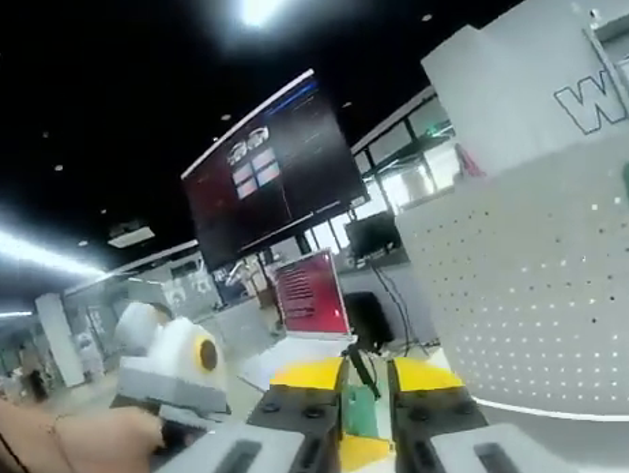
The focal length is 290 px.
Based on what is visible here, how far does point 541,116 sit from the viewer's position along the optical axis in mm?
1817

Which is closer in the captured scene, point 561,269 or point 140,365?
point 140,365

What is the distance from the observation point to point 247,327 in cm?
431.6

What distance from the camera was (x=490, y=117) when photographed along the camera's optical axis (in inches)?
85.71

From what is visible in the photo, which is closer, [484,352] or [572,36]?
[484,352]

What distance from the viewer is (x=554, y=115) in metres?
1.699

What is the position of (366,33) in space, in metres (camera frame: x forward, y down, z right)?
(2.096, -1.822, 0.397)

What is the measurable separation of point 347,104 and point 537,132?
7.518 feet

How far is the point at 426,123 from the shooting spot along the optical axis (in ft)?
11.725

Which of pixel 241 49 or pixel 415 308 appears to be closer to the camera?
pixel 241 49

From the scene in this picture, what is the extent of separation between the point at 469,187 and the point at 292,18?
2232 millimetres

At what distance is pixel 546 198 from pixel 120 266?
6959 millimetres

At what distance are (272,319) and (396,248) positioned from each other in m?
2.516

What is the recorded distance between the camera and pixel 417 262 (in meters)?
0.426

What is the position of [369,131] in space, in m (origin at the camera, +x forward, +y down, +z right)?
(4.422, -1.711, 0.865)

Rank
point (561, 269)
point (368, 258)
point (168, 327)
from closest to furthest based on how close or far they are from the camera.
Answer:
point (168, 327), point (561, 269), point (368, 258)

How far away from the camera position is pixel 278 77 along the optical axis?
249.3 cm

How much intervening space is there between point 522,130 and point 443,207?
2.510 meters

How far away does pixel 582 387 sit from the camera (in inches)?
8.19

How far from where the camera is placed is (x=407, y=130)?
3935mm

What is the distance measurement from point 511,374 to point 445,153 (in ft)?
12.211

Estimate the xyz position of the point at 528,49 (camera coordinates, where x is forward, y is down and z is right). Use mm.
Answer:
(1638, -1701, 1850)

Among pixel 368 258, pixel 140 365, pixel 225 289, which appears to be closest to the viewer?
pixel 140 365
